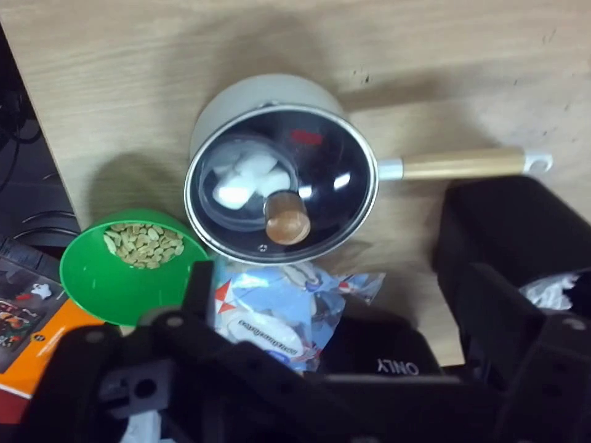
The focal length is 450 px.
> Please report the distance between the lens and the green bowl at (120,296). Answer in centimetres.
Roughly 47.8 cm from the viewpoint.
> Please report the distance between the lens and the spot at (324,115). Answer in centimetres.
Roughly 36.0 cm from the viewpoint.
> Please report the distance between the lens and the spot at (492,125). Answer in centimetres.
Roughly 48.3 cm from the viewpoint.
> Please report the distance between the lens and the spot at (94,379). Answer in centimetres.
Roughly 8.9 cm from the viewpoint.
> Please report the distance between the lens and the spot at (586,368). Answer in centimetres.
Roughly 9.6 cm from the viewpoint.
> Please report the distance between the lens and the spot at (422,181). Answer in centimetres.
Roughly 51.4 cm from the viewpoint.
